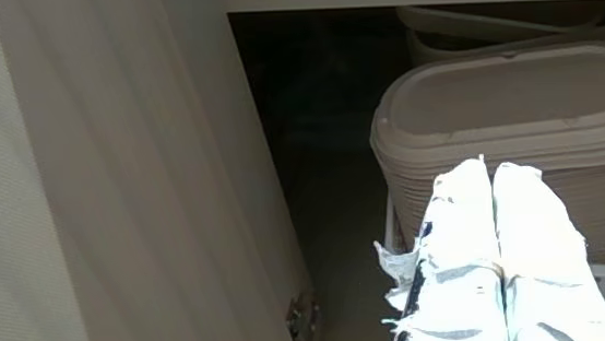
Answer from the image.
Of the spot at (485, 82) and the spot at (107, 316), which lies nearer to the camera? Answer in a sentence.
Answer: The spot at (107, 316) is closest.
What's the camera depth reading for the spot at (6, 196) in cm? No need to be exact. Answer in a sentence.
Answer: It's roughly 35 cm from the lens.
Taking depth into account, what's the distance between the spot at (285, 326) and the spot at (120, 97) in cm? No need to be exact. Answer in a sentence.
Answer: I get 32 cm.
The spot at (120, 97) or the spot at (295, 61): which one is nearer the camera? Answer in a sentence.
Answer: The closer one is the spot at (120, 97).
